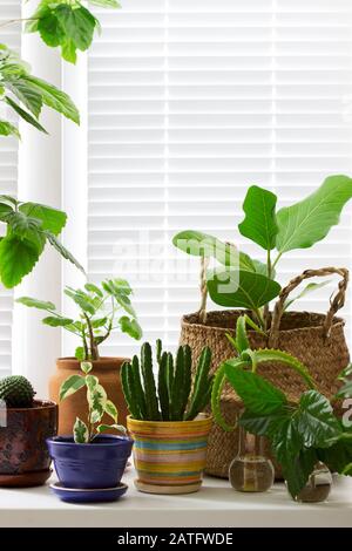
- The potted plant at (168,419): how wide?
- About 0.12 m.
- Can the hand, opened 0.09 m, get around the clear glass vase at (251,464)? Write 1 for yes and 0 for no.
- 1
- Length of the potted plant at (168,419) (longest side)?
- About 0.22 m.
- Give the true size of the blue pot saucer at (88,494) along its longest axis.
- About 0.10 m.
